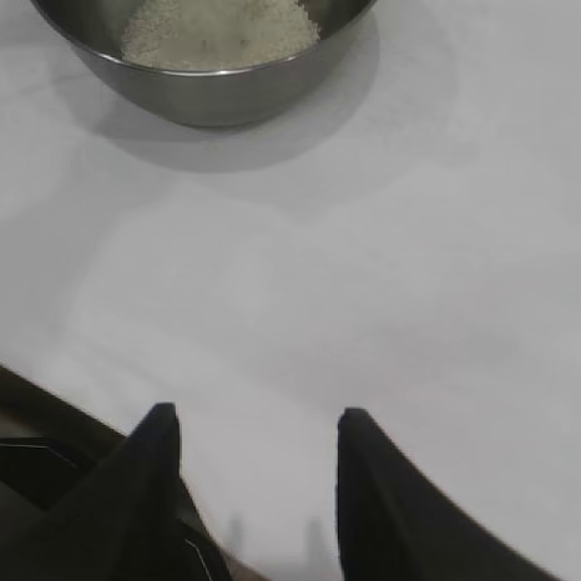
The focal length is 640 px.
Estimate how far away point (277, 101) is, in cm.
30.3
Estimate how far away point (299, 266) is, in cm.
30.2
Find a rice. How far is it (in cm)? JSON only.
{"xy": [170, 34], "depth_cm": 35.2}
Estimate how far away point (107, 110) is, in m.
0.340
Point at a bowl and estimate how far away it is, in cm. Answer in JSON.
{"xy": [240, 96], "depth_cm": 28.3}
